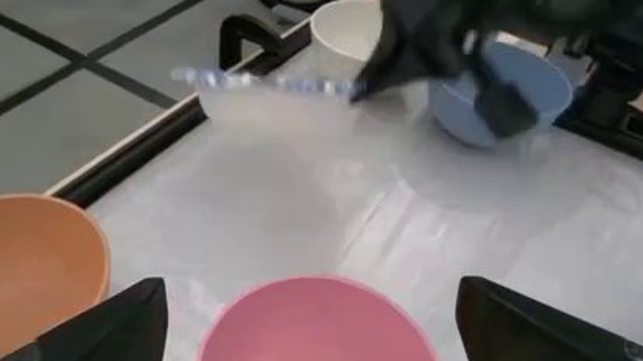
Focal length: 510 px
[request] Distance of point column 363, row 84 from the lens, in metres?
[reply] 0.413
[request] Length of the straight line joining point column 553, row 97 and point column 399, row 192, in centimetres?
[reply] 20.7
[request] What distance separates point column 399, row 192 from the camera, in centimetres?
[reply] 53.1
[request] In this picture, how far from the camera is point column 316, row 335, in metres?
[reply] 0.351
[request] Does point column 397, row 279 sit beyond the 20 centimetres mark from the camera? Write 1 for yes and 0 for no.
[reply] 1
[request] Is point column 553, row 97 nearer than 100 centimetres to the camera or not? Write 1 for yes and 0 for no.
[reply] 1
